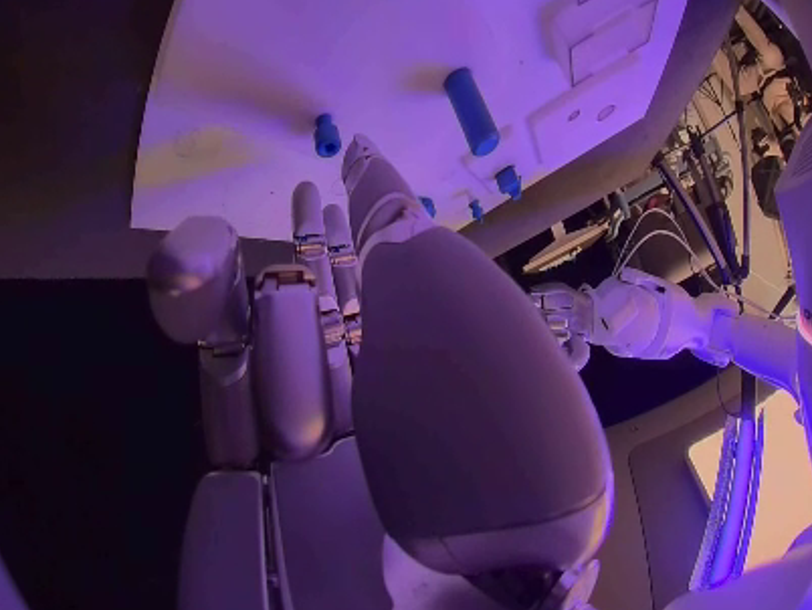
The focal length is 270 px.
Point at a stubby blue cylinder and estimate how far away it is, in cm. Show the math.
Location: (467, 102)
Opposite edges: (455, 72), (489, 152)
Size in pixels = √((489 − 455)² + (152 − 72)²) = 87 px
Actual size ≈ 4.2 cm
Depth = focal length × actual size / size in pixels = 270 × 4.2 / 87 = 13.0 cm
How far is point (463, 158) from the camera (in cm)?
23.0
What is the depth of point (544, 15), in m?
0.116
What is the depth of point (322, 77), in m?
0.117
